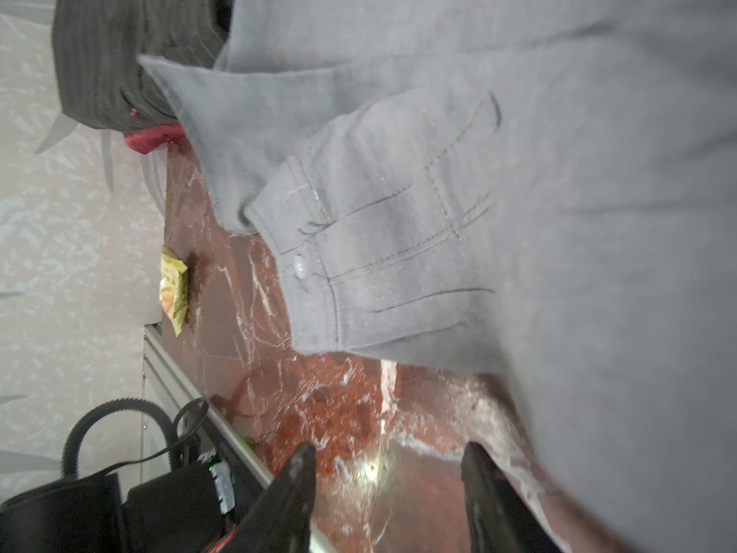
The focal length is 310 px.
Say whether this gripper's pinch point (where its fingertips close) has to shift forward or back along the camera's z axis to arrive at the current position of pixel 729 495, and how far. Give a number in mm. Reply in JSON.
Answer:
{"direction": "back", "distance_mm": 23}

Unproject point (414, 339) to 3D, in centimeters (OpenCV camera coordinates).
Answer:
(1.9, 2.4, 12.5)

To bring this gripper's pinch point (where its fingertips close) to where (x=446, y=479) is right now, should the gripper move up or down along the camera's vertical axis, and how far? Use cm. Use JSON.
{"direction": "down", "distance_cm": 3.0}

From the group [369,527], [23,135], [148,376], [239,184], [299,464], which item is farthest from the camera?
[148,376]

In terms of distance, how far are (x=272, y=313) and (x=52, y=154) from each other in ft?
1.289

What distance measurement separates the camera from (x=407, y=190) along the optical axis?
0.384ft

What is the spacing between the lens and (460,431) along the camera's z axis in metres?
0.125

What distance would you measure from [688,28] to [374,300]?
4.57 inches

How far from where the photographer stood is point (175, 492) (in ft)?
0.784

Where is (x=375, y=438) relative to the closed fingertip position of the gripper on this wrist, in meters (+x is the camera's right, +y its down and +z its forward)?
(0.000, 0.027, 0.065)

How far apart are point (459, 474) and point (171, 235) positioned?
1.342 ft

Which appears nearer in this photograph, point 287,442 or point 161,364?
point 287,442

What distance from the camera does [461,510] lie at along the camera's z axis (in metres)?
0.125

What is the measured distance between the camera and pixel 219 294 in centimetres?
29.6

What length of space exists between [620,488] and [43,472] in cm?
66.3

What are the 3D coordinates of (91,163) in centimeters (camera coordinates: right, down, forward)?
(-35.8, -13.8, 42.6)

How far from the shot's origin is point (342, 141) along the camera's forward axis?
0.428ft

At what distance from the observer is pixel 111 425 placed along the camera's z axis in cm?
49.5

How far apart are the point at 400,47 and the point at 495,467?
0.152 m

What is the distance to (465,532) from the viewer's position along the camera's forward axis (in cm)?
12.4

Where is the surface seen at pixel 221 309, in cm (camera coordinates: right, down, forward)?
(-13.4, 2.9, 29.4)

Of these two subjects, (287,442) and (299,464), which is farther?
(287,442)

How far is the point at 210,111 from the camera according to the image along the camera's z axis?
0.531 ft

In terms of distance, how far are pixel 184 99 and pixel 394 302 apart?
0.140 m

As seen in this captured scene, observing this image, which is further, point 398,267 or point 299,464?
point 398,267

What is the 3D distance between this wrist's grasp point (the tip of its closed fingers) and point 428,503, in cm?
6.5

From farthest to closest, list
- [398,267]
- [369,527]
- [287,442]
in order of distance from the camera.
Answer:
[287,442]
[369,527]
[398,267]
